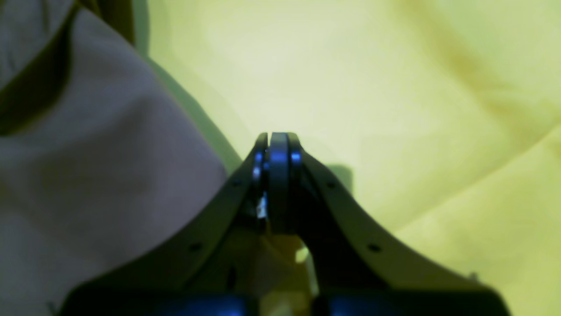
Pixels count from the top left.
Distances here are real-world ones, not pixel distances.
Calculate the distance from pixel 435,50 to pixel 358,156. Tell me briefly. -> Approximately 6.8 centimetres.
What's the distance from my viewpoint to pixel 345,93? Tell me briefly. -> It's 12.8 centimetres away.
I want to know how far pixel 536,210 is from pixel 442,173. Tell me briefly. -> Roughly 4.9 centimetres.
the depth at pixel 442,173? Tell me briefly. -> Around 12.3 centimetres.
